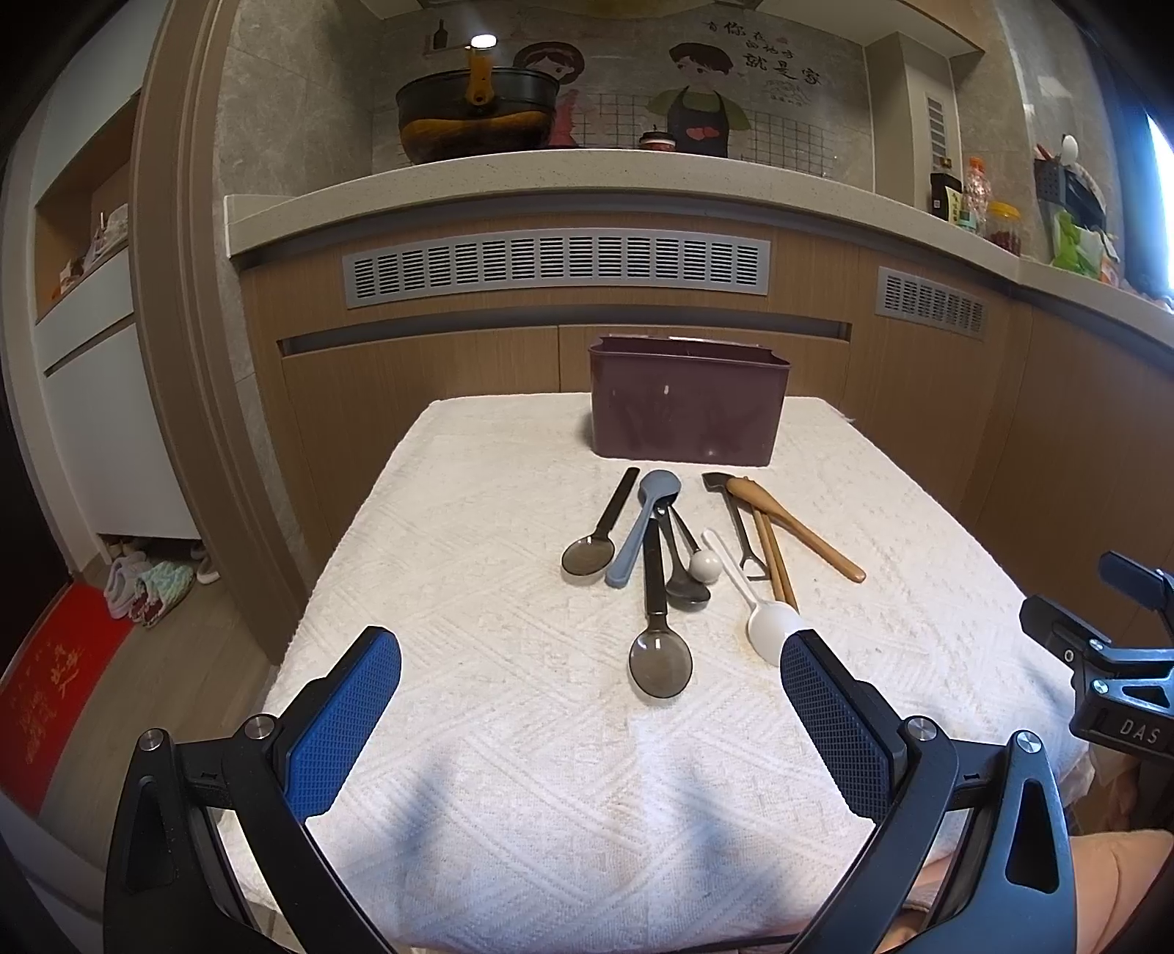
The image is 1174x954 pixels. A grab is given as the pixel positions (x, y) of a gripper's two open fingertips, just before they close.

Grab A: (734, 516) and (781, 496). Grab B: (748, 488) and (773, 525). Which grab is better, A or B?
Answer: A

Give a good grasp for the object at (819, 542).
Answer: [[754, 531], [804, 511]]

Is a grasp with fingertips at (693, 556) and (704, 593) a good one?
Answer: Yes

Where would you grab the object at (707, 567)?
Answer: [[690, 550], [713, 600]]

